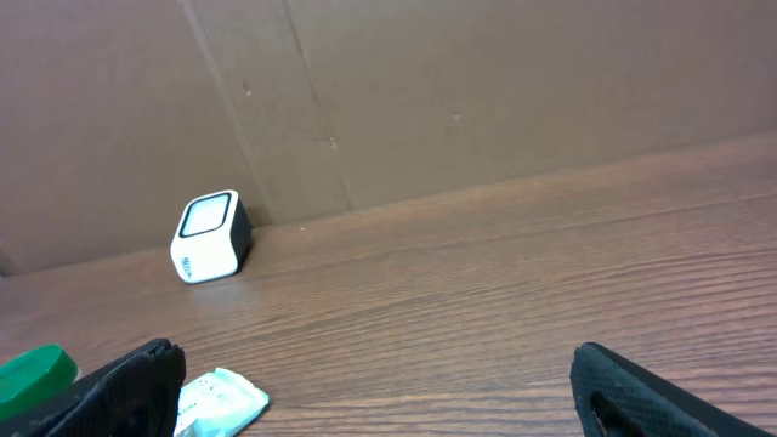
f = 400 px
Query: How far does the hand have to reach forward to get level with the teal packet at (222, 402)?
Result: 6.1 inches
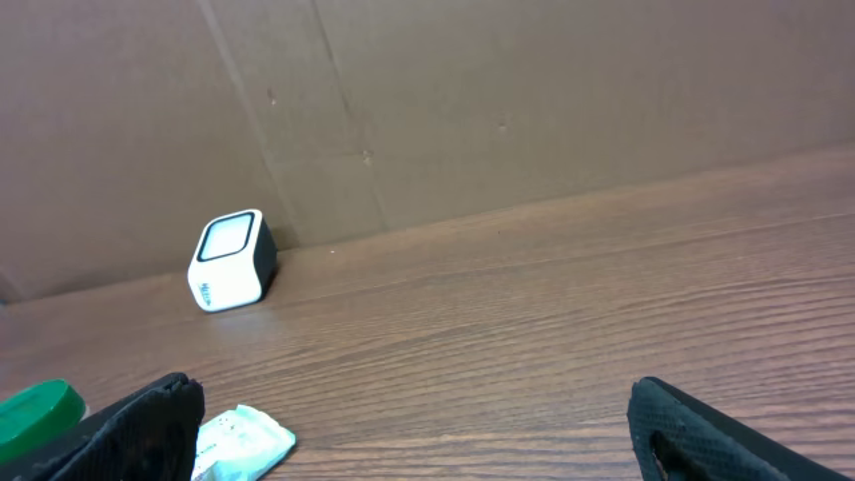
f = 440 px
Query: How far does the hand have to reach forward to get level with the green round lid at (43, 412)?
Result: 6.2 inches
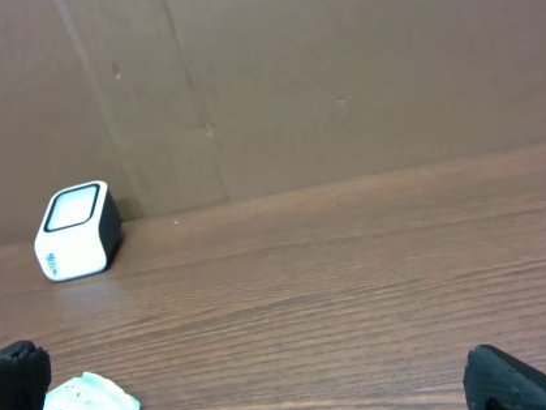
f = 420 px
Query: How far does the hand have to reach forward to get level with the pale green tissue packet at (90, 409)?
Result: 6.1 inches
